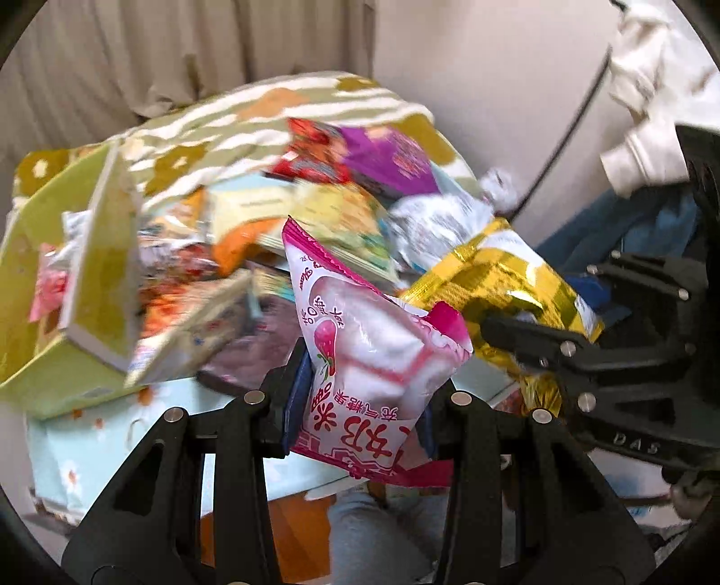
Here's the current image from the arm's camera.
Which is closer: the surface at <233, 358>, the surface at <563, 368>?
the surface at <563, 368>
From where this photo was taken, how far away is the surface at <330, 72>?
110.2 centimetres
Taking the surface at <162, 350> as the reference, how far behind it is the surface at <239, 305> in depth?
4.4 centimetres
Is the surface at <336, 295> farther from the camera than the surface at <232, 254>?
no
